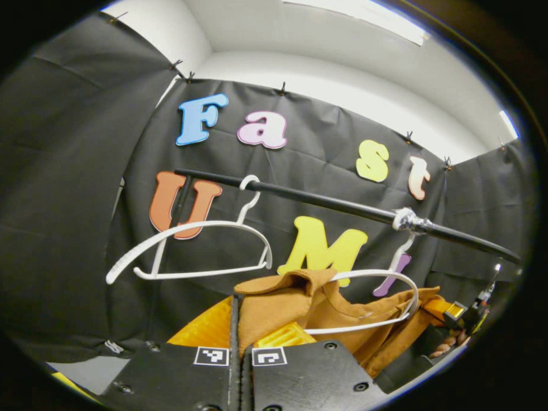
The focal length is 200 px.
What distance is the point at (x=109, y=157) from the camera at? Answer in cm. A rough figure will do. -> 53 cm.
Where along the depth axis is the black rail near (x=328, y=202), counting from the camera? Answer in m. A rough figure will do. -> 0.24 m.
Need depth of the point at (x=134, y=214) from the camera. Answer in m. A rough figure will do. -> 0.65 m.
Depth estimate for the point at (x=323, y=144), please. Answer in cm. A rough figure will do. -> 78 cm.
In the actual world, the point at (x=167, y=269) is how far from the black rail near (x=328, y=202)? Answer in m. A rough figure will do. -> 0.70 m.
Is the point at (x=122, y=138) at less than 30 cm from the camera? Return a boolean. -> False
